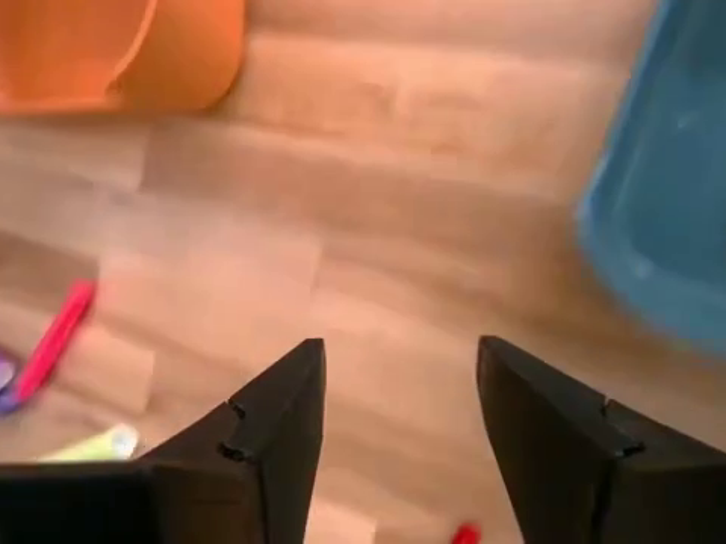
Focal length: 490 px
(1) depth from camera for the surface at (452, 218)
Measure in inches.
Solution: 8.7 in
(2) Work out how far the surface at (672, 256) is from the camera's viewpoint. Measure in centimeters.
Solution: 19.0 cm
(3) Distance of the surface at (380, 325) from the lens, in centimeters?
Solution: 23.2 cm
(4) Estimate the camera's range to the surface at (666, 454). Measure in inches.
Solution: 2.3 in
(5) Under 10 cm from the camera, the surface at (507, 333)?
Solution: no
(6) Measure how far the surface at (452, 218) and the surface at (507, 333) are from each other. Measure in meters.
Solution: 0.056 m
